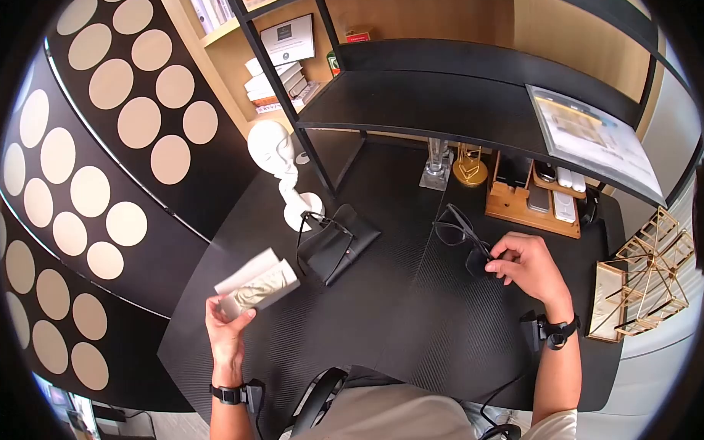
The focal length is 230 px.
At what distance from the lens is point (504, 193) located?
0.47 meters

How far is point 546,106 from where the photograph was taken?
0.27m

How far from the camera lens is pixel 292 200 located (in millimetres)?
521

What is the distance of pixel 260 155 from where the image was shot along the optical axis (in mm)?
416

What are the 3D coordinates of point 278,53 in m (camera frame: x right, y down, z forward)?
(-0.333, -0.748, 0.818)

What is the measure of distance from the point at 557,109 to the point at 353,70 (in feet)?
1.53

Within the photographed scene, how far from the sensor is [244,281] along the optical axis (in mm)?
425

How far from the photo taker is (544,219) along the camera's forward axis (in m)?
0.41

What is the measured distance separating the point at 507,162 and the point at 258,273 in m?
0.74

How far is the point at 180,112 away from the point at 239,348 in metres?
0.68

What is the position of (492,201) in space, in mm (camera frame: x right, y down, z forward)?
(329, -42, 478)

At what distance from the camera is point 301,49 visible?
776mm

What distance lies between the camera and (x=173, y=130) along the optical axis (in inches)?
20.20

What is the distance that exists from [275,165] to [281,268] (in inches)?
8.15

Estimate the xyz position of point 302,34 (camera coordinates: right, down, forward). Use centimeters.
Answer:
(-21.4, -77.9, 73.5)

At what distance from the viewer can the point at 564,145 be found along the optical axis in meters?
0.22
